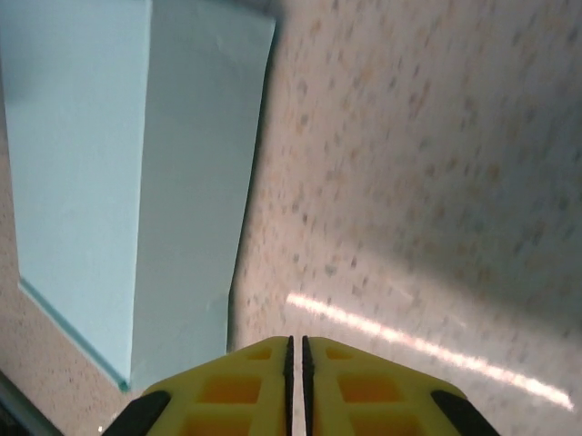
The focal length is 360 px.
| the spot at <112, 123> range from camera | 113 millimetres. |
| closer to camera (the spot at <267, 419> vs the spot at <371, 113>) | The spot at <267, 419>. |
| larger camera distance the spot at <493, 205> or the spot at <137, 261> | The spot at <137, 261>. |
| the spot at <85, 35> depth estimate | 113 millimetres. |
| distance camera to the spot at <136, 166> | 111 millimetres. |
| Euclidean the spot at <267, 419>–the spot at <85, 35> | 124 millimetres. |
| true distance the spot at <371, 113> to the spot at <137, 261> | 92 millimetres. |
